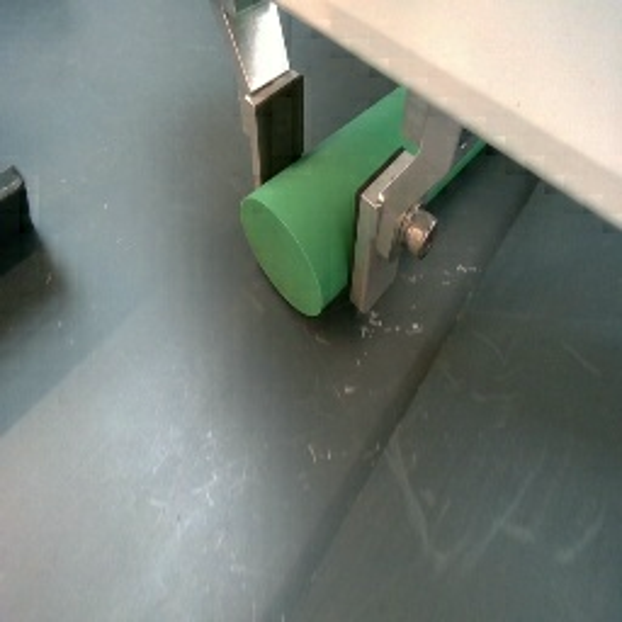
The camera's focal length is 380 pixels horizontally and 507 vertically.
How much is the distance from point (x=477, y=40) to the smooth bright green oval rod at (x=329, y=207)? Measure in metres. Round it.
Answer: ~0.06m
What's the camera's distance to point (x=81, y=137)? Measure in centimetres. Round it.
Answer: 18cm.
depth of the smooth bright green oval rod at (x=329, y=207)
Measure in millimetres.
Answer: It's 125mm away.
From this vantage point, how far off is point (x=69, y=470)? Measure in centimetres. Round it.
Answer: Point (x=69, y=470) sits about 12cm away.
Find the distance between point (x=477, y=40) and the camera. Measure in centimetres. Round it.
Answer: Its depth is about 7cm.
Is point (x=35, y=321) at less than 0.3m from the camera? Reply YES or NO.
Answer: YES.
